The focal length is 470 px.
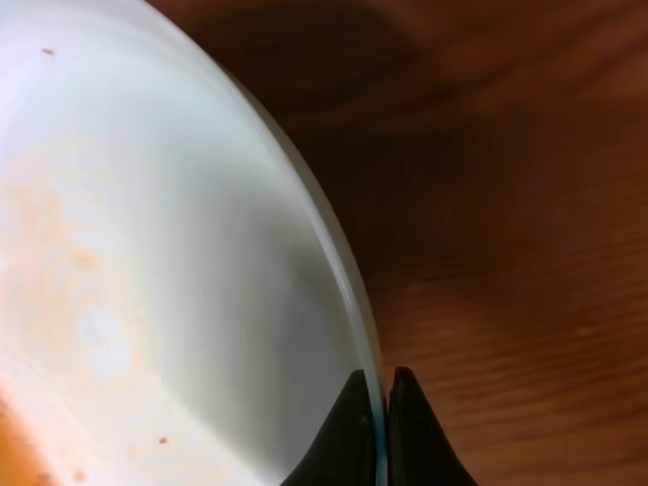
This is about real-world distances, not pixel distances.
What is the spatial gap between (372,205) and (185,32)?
0.406ft

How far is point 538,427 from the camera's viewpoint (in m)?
0.195

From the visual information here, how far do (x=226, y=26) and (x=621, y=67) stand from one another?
0.191m

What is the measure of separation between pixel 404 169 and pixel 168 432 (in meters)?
0.141

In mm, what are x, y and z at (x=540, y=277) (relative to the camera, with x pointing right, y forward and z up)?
(97, 202, -15)

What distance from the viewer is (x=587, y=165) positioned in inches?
8.10

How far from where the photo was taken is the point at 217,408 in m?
0.130

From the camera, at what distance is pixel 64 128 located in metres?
0.134

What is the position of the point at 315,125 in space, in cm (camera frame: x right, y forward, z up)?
(-0.3, 22.2, 5.5)

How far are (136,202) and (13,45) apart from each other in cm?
5.4

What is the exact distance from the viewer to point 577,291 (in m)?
0.200

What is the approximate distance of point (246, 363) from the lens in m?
0.124

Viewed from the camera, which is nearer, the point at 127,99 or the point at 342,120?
the point at 127,99

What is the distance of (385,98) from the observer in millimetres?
220

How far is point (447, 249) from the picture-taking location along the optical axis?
20.8cm

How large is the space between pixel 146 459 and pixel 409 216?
0.136m

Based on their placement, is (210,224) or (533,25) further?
(533,25)

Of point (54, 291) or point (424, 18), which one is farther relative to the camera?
point (424, 18)

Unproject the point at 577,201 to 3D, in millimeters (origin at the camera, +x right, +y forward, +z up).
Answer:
(116, 204, 19)

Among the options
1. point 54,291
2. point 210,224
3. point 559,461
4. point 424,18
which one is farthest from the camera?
point 424,18

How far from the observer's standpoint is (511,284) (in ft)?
0.667

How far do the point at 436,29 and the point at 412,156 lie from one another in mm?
64

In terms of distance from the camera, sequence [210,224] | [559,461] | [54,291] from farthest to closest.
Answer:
[559,461] → [54,291] → [210,224]
